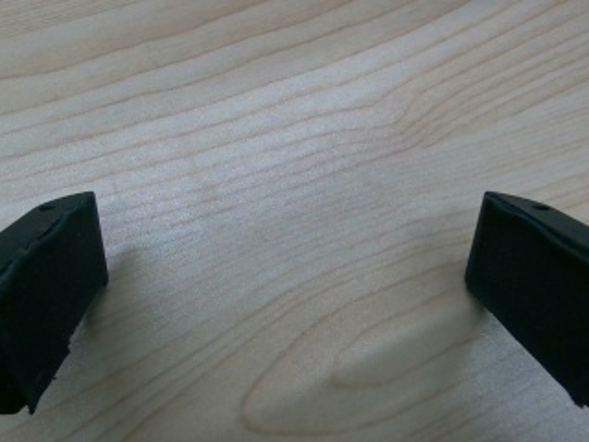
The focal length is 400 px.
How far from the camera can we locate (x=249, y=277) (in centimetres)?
9.9

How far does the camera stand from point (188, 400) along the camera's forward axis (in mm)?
87

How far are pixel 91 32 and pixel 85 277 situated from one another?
0.296 ft

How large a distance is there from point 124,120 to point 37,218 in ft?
0.16

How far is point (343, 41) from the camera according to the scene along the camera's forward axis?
0.13 metres

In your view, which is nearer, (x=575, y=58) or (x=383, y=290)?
(x=383, y=290)

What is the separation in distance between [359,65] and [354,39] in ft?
0.04

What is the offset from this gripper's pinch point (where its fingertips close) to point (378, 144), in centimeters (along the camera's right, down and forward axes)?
(2.4, -2.4, 0.5)

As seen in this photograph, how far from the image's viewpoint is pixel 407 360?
0.310 ft

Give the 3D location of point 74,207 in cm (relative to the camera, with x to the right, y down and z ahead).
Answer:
(-4.4, -0.3, 7.6)

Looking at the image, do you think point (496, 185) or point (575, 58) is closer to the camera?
point (496, 185)

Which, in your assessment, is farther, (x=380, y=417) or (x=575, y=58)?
(x=575, y=58)

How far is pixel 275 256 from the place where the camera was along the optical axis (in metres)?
0.10

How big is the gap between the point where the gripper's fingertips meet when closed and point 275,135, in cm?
2.8

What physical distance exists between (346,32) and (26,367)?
0.13m

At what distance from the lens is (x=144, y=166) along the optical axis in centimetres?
10.8

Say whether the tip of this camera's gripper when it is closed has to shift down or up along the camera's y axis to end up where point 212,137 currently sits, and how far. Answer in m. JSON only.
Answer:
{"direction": "up", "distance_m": 0.026}

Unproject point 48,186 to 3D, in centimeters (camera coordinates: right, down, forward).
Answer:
(-6.7, -0.9, 10.3)

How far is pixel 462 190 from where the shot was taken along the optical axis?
114 mm

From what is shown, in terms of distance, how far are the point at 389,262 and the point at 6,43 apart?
5.34 inches

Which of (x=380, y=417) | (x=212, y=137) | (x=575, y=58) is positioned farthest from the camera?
(x=575, y=58)

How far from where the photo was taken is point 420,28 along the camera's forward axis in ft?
0.45

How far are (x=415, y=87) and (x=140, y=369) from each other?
0.11 metres

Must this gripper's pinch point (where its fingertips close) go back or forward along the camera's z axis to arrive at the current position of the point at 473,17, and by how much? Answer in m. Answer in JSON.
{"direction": "forward", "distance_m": 0.029}

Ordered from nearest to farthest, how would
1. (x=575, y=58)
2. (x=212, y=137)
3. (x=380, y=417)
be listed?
(x=380, y=417)
(x=212, y=137)
(x=575, y=58)

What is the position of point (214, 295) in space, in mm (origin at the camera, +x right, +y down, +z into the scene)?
(-20, 18, 96)

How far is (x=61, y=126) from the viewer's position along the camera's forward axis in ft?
0.36
